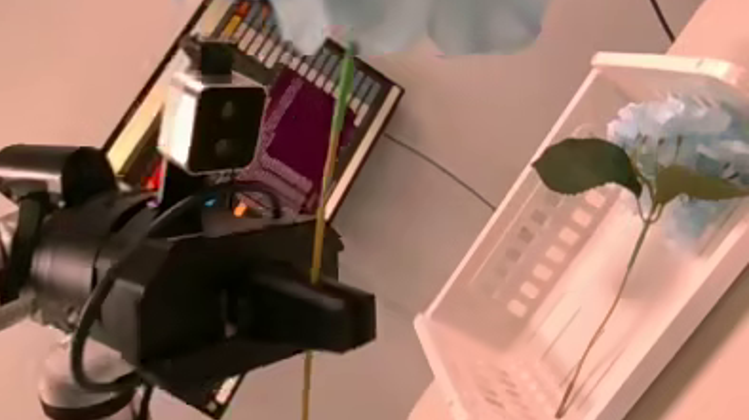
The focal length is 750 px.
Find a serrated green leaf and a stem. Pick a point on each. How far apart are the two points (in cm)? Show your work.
Serrated green leaf: pixel (567, 168), depth ≈ 68.9 cm
Stem: pixel (567, 400), depth ≈ 71.6 cm
Gap across the image ≈ 22.1 cm
Depth gap = 71.6 − 68.9 = 2.7 cm
Straight-line distance = √(gap across the image² + depth gap²) = √(22.1² + 2.7²) = 22.3 cm
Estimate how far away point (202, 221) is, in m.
0.341
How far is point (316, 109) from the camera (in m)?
2.133
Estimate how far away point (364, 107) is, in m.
2.167
